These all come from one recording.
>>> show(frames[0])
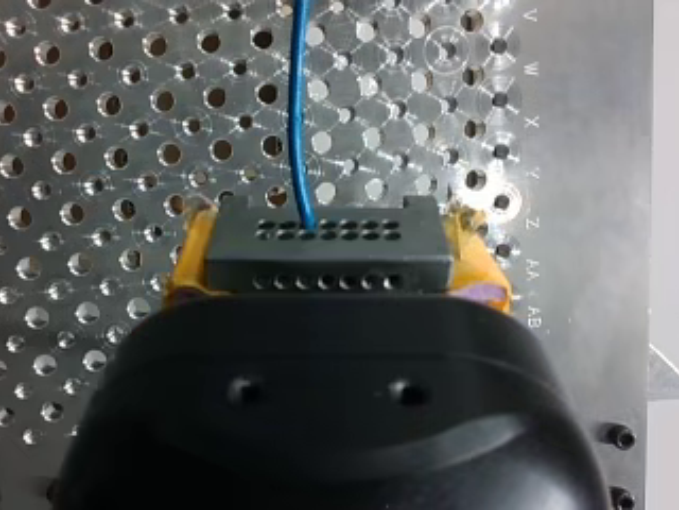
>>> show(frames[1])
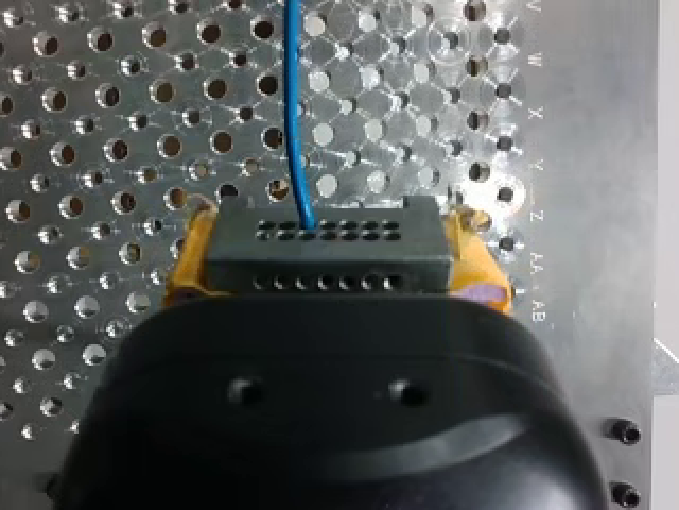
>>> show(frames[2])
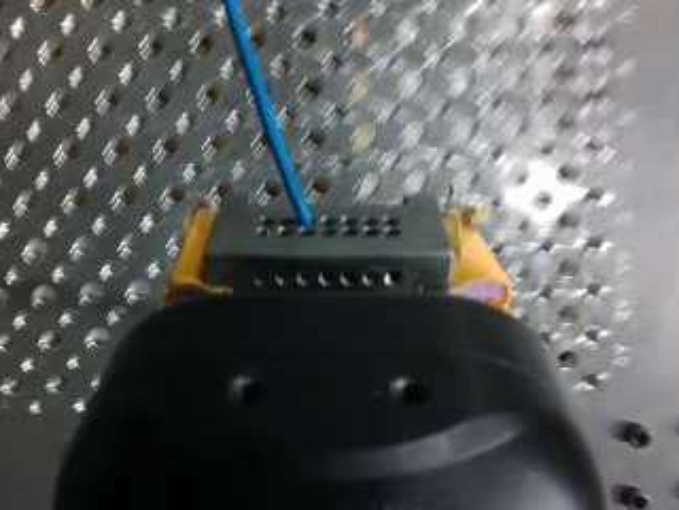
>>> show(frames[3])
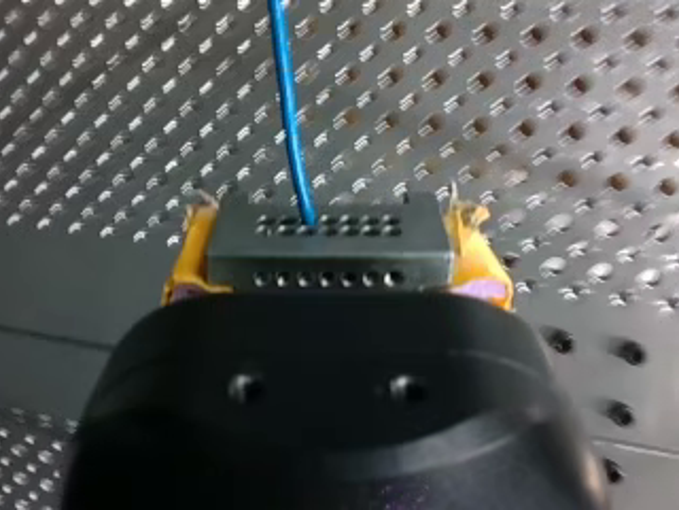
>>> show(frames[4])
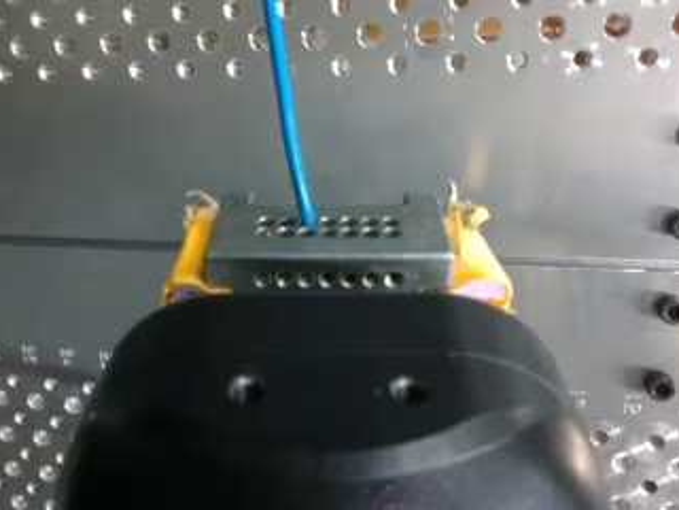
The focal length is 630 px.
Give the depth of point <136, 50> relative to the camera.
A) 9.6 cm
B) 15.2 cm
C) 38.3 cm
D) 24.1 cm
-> D) 24.1 cm
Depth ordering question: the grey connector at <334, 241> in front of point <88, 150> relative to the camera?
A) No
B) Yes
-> B) Yes
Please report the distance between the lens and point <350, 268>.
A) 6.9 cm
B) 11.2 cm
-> B) 11.2 cm
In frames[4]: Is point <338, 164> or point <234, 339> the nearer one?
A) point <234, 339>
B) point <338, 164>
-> A) point <234, 339>
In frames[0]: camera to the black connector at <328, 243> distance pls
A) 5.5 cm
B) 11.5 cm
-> B) 11.5 cm
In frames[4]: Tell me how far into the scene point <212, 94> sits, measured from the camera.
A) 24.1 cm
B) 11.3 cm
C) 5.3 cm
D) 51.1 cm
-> A) 24.1 cm
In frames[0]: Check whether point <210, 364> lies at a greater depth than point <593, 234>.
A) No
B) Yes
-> A) No
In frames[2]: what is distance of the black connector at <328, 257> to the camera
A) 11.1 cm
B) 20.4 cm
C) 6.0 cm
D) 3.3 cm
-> A) 11.1 cm
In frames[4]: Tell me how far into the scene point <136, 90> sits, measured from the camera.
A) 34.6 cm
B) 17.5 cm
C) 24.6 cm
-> C) 24.6 cm
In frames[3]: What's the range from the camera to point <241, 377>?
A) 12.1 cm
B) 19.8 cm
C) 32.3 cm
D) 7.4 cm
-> D) 7.4 cm
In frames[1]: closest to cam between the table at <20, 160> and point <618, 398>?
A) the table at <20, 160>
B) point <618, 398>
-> A) the table at <20, 160>
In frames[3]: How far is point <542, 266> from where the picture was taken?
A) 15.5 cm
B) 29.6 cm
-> B) 29.6 cm
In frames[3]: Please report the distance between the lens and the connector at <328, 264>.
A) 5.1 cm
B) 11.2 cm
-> B) 11.2 cm
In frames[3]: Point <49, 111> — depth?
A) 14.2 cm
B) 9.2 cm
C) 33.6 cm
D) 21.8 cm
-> C) 33.6 cm
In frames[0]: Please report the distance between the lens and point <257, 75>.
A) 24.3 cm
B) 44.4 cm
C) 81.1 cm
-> A) 24.3 cm
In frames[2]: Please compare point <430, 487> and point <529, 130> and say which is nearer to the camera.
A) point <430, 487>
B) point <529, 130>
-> A) point <430, 487>
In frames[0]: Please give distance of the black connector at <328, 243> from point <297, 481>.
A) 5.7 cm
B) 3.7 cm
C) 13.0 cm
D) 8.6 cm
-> A) 5.7 cm
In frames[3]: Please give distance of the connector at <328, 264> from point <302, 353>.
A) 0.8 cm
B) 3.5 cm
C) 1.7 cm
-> B) 3.5 cm
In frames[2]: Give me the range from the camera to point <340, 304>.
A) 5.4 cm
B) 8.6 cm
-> B) 8.6 cm
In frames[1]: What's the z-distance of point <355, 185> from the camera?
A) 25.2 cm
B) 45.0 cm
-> A) 25.2 cm
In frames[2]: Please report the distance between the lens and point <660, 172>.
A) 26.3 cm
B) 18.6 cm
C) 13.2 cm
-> A) 26.3 cm
